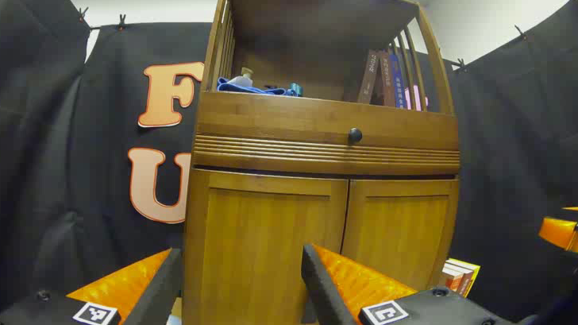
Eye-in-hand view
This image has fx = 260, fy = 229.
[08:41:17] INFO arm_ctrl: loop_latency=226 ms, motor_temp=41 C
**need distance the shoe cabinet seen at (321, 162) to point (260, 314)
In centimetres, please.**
35.4 centimetres

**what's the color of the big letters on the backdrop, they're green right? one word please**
orange

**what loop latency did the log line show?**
226 ms

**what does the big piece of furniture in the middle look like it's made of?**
brown wood

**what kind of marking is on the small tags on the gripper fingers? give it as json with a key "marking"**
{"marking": "black and white square fiducial pattern"}

